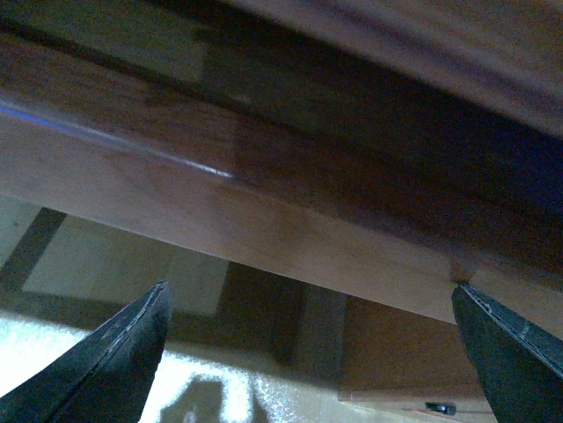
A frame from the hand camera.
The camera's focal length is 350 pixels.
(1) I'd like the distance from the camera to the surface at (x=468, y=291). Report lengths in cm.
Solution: ~9.3 centimeters
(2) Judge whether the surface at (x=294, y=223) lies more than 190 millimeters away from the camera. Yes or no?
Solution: no
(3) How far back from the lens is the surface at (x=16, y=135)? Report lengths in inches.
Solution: ~3.1 inches
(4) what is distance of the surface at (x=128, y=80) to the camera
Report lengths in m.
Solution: ~0.080 meters
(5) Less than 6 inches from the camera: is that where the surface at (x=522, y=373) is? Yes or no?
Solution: yes
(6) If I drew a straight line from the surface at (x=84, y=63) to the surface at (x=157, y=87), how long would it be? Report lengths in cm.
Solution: ~1.7 centimeters
